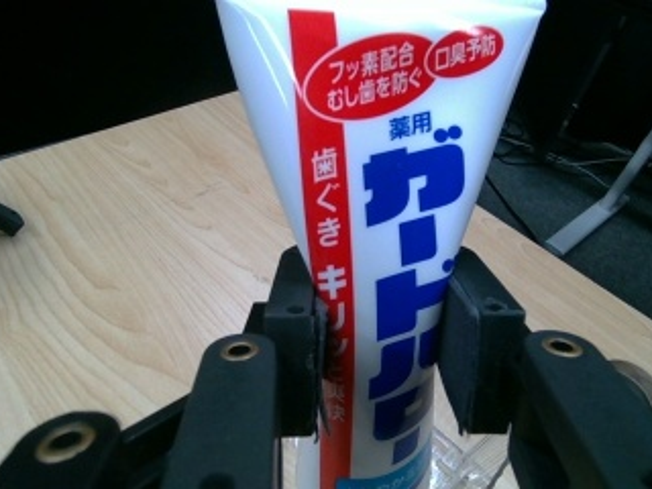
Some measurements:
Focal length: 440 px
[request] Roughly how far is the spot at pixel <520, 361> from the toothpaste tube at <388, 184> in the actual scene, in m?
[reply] 0.036
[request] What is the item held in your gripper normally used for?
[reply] Cleaning teeth
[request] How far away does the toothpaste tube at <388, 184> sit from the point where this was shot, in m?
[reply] 0.074
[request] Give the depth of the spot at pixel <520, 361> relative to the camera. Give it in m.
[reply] 0.071
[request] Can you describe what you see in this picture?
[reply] A black gripper is holding a white tube of toothpaste with a red stripe and blue Japanese lettering above a light wood-grain table.
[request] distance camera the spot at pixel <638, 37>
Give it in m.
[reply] 1.549
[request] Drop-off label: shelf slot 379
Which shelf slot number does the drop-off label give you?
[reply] Slot 379
